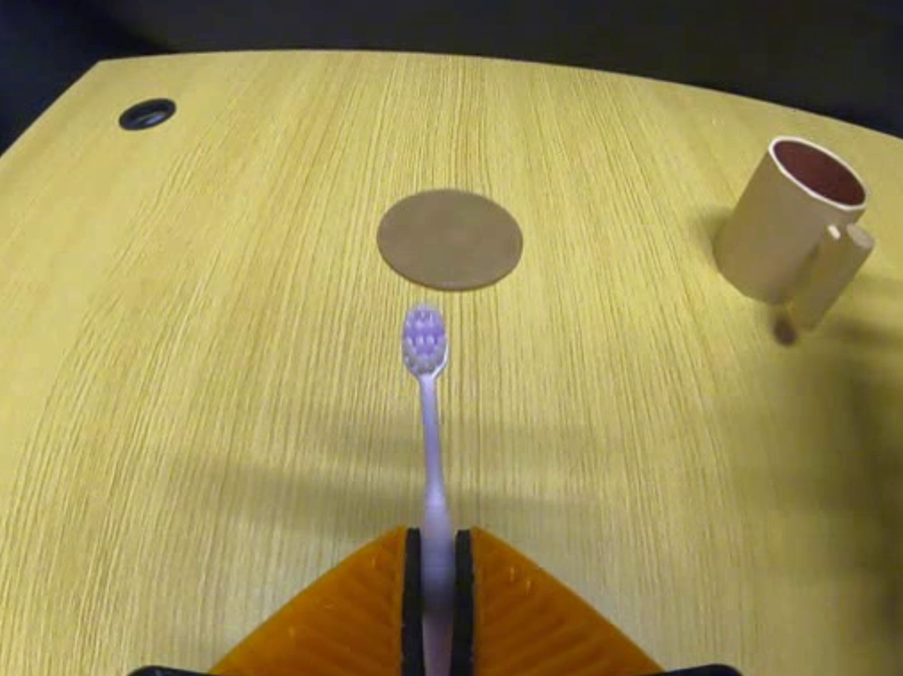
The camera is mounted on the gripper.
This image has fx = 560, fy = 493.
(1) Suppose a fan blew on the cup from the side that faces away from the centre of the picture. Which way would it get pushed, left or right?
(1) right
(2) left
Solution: 2
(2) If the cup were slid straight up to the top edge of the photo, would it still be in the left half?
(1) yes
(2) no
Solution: 2
